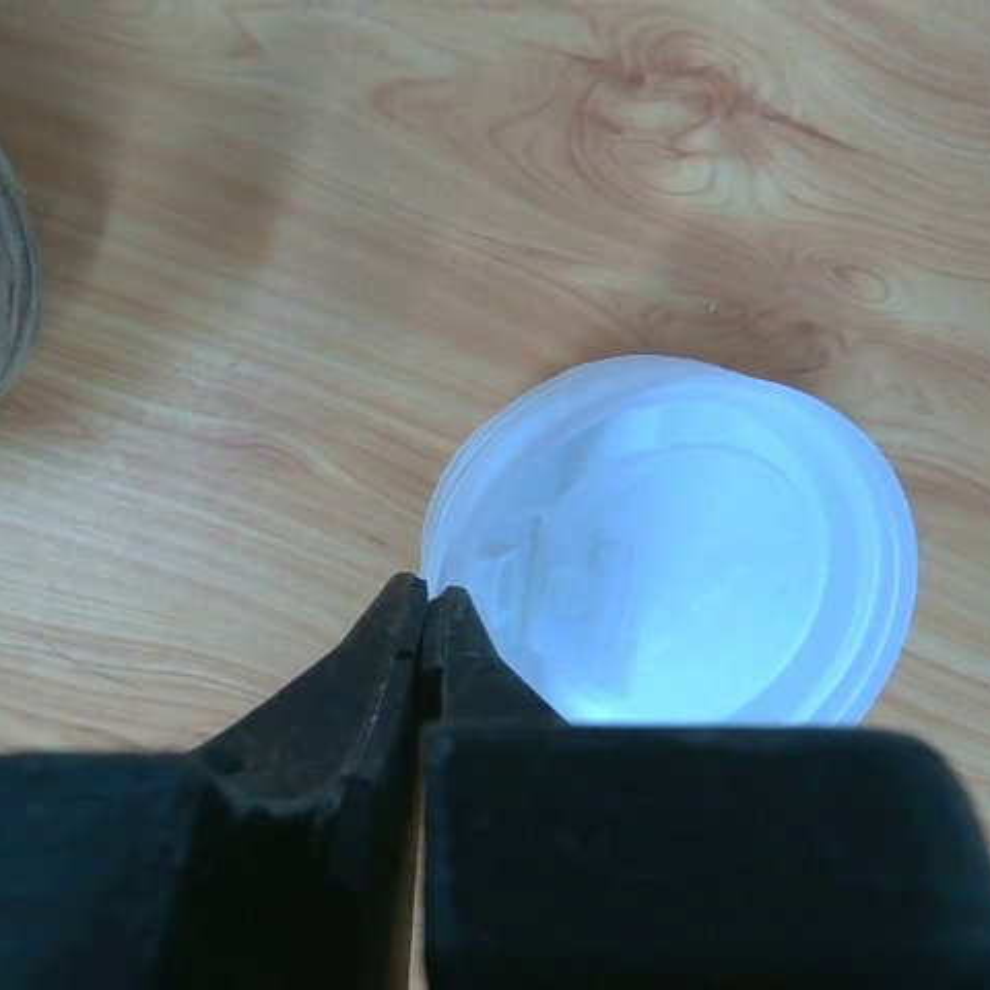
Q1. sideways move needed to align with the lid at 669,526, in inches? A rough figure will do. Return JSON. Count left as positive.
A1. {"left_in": -2}

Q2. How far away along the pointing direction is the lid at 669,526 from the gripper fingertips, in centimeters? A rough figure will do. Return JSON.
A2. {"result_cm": 2}

